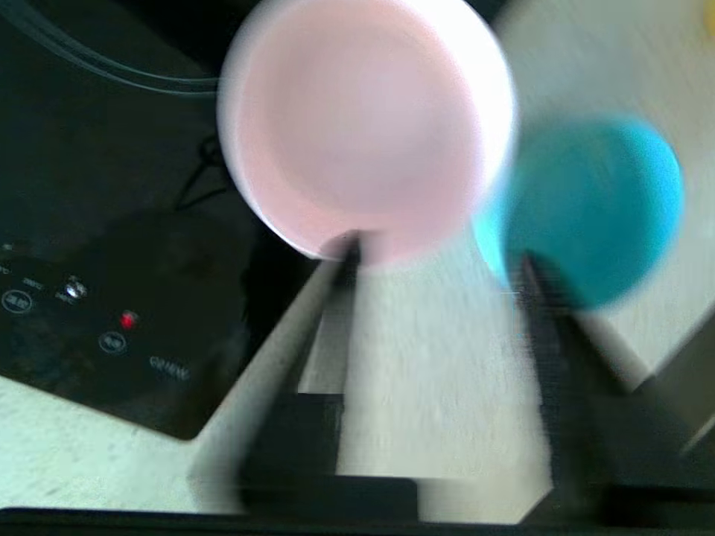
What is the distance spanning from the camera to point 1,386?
0.27 m

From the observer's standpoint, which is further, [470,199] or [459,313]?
[459,313]

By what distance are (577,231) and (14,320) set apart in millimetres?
314

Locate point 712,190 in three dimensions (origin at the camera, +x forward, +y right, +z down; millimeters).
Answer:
(324, 253, -56)

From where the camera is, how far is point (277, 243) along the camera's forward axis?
26.7 cm

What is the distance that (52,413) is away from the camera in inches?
11.07

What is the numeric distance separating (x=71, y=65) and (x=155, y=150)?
47mm

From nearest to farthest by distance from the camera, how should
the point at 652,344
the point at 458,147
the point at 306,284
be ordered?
the point at 458,147, the point at 306,284, the point at 652,344

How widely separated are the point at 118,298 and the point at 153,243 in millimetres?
36

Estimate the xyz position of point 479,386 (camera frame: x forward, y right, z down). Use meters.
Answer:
(0.332, 0.085, 0.083)

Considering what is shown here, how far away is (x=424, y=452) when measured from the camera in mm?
341

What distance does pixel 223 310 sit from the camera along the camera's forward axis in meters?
0.28

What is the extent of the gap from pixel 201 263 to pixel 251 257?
2.6 cm

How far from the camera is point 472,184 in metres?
0.21

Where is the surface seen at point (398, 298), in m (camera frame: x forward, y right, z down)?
(0.290, 0.025, 0.018)

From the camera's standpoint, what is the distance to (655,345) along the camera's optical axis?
36.5 cm

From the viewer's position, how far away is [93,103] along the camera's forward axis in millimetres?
227

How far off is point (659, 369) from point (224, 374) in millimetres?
337

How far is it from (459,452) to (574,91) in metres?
0.26

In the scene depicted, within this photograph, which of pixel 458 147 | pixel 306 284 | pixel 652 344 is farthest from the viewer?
pixel 652 344

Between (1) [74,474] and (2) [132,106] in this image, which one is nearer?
(2) [132,106]

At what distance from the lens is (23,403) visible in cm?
27.5
